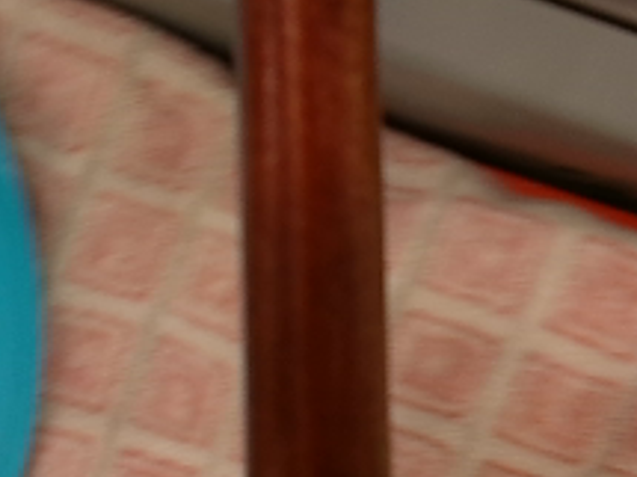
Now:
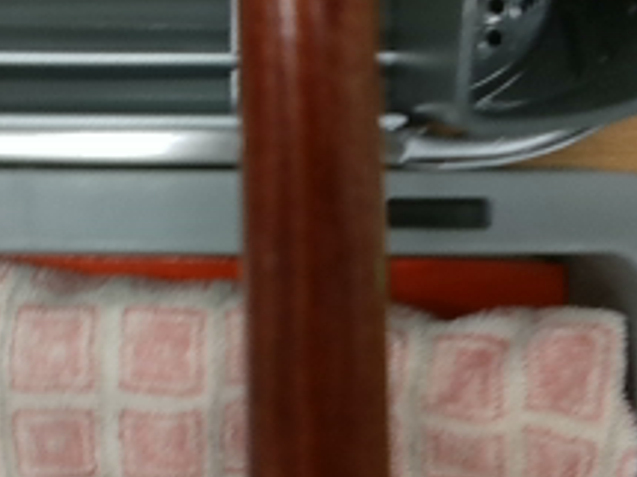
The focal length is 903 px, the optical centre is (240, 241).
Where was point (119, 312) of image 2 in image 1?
[580, 237]
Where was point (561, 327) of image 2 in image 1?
out of view
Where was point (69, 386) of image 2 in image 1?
[488, 303]
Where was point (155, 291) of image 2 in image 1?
[620, 229]
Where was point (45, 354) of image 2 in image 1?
[475, 256]
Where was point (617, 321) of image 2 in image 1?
out of view
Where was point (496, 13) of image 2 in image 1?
out of view
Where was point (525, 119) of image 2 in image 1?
out of view
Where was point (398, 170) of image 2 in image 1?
out of view
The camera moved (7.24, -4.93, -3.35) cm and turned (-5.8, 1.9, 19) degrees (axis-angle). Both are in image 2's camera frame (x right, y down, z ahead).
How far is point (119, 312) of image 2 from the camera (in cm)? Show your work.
In image 1: (580, 237)
Lens distortion: small
With the camera's turn undone = (580, 237) rotated by (5.8, -1.9, -19) degrees = (516, 42)
Shift in x = 516 - 119 = 397 px
Pixels from centre = 516 - 240 = 276 px
Depth = (focal length * move right - pixels from centre * move ahead) / shift = (903 * 7.24 - 276 * (-3.35)) / 397 = (6537.72 - (-924.6)) / 397 = 7462.32 / 397 = 18.8 cm
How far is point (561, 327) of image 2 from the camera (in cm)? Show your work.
In image 1: out of view, so can't triangulate
Estimated depth: about 18.2 cm
